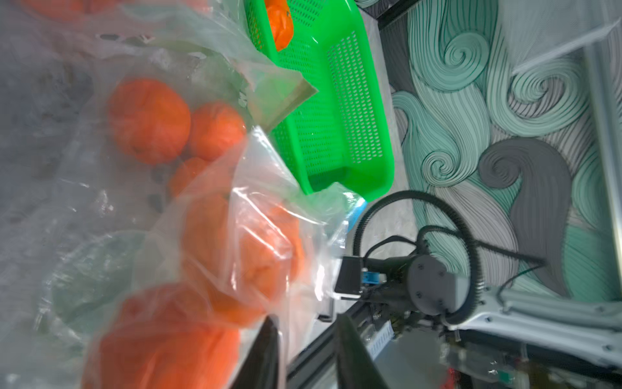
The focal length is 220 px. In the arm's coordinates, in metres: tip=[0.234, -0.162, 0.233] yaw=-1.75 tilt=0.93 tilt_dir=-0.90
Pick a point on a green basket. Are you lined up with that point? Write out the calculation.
Green basket: pixel (331, 141)
Going straight down, the gripper lands at: (184, 270)
Error right in the image: about 0.265 m
Error up in the image: about 0.231 m
Image right, in the arm's axes = (cos(yaw), sin(yaw)) = (cos(-1.75), sin(-1.75)) = (-0.178, -0.984)
Image up, in the arm's axes = (-sin(yaw), cos(yaw)) = (0.984, -0.178)
Move = error right * image right + error up * image up = 0.265 * (-0.178, -0.984) + 0.231 * (0.984, -0.178) = (0.180, -0.302) m
New position = tip + move = (0.234, -0.162) + (0.180, -0.302) = (0.414, -0.464) m
Distance to move = sqrt(0.180^2 + (-0.302)^2) = 0.352 m
Lined up (within 0.02 m)? 0.352 >= 0.02, so no
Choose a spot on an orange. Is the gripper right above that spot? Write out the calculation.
Orange: pixel (147, 111)
Going straight down, the gripper lands at: (184, 270)
Error right in the image: about -0.057 m
Error up in the image: about 0.145 m
Image right, in the arm's axes = (cos(yaw), sin(yaw)) = (cos(-1.75), sin(-1.75)) = (-0.178, -0.984)
Image up, in the arm's axes = (-sin(yaw), cos(yaw)) = (0.984, -0.178)
Move = error right * image right + error up * image up = -0.057 * (-0.178, -0.984) + 0.145 * (0.984, -0.178) = (0.153, 0.030) m
New position = tip + move = (0.234, -0.162) + (0.153, 0.030) = (0.387, -0.132) m
Distance to move = sqrt(0.153^2 + 0.030^2) = 0.156 m
Lined up (within 0.02 m)? 0.156 >= 0.02, so no
